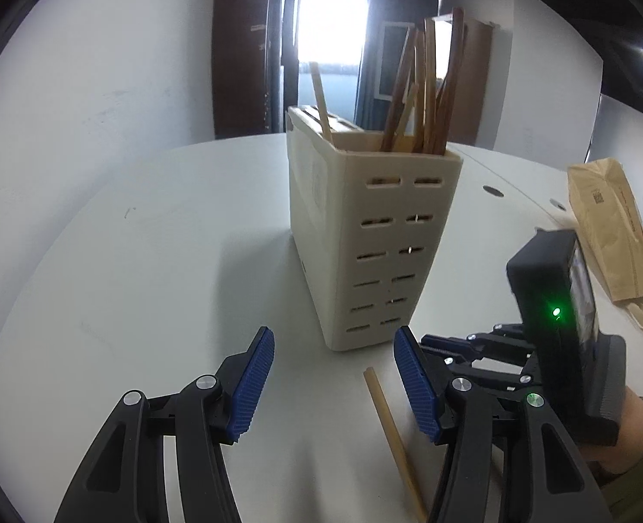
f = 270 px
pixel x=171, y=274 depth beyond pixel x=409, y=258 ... 120 millimetres.
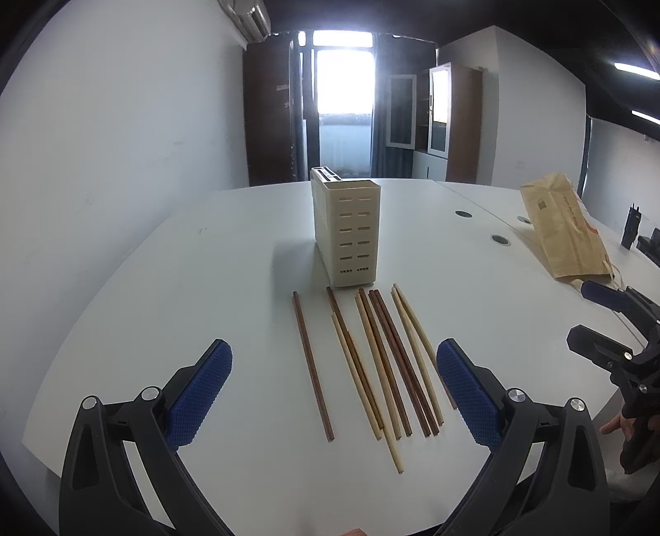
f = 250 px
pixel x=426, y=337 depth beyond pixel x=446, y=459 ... 138 millimetres.
